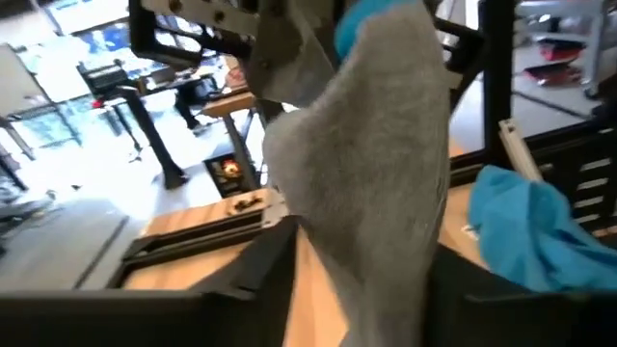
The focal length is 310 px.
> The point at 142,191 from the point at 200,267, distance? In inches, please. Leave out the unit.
111.2
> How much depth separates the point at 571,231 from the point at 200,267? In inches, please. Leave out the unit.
8.2
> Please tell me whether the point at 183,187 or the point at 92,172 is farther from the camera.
point at 92,172
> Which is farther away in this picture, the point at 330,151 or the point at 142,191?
point at 142,191
